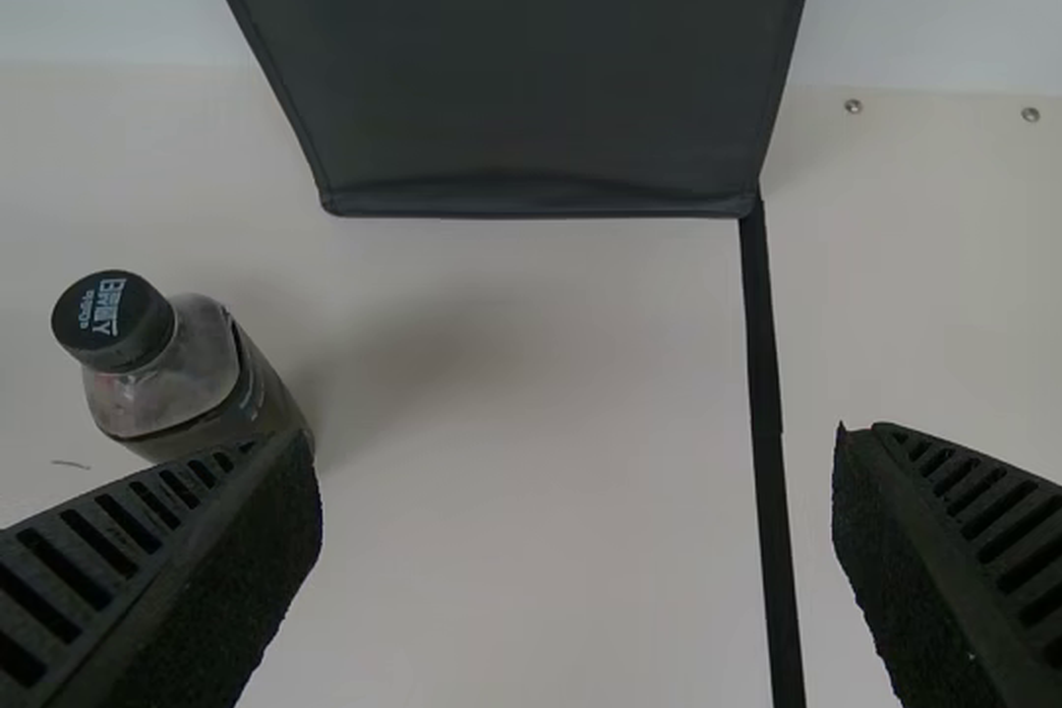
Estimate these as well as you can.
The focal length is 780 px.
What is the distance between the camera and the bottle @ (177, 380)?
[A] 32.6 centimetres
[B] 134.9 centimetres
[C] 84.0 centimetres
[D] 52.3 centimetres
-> [A] 32.6 centimetres
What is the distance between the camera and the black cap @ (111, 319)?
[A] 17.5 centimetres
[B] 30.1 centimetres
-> [B] 30.1 centimetres
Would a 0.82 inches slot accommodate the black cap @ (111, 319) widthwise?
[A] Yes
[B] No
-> [B] No
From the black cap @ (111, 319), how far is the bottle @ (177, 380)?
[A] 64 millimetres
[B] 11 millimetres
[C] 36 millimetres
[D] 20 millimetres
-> [C] 36 millimetres
